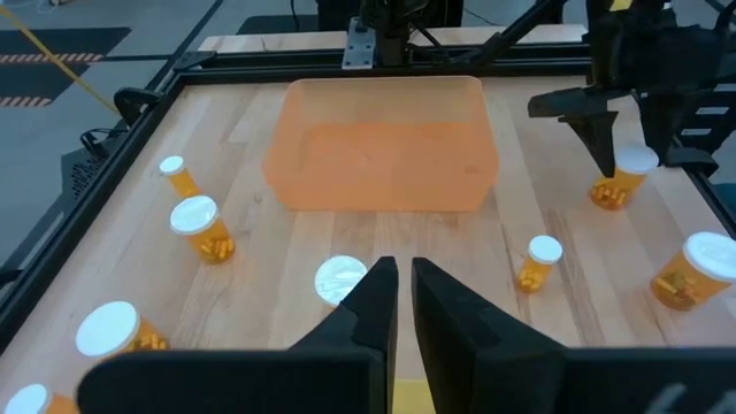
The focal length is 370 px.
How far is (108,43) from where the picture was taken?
8.620 ft

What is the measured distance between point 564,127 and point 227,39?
63.3 centimetres

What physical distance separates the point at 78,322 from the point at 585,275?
0.504 metres

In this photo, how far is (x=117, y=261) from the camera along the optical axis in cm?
41.0

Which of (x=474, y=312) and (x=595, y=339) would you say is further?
(x=595, y=339)

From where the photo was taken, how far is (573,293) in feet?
1.161

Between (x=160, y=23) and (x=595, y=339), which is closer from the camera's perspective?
(x=595, y=339)

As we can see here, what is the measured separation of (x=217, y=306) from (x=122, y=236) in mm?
166

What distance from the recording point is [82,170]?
2.995ft

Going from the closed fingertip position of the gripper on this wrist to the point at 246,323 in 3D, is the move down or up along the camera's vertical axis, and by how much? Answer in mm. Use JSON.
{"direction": "down", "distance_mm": 89}

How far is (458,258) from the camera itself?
1.270ft

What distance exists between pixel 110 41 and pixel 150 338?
3152 millimetres

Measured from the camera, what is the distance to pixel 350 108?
523mm

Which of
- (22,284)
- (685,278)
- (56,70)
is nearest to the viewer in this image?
(685,278)

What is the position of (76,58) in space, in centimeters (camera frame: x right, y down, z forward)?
(-201.3, -104.3, 251.5)

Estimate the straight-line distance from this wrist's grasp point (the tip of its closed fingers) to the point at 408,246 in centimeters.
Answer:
29.3

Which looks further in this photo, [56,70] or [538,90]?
[56,70]

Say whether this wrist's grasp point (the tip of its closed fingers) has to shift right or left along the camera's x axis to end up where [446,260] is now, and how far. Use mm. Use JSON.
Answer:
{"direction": "right", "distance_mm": 68}

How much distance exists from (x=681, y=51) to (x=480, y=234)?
0.768 feet

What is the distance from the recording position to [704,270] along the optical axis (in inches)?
11.58

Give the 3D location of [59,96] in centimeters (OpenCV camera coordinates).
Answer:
(-187.8, -69.1, 221.7)

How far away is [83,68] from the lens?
7.927ft

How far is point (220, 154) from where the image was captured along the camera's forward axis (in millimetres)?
516

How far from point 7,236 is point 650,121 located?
7.188ft

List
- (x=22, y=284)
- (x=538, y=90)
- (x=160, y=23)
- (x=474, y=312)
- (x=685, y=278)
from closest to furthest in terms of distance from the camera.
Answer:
(x=474, y=312) → (x=685, y=278) → (x=22, y=284) → (x=538, y=90) → (x=160, y=23)

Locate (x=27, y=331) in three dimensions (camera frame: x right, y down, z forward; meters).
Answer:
(-0.338, 0.119, 0.362)

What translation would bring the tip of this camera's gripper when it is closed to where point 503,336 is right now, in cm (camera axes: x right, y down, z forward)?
(1.2, 0.2, -4.8)
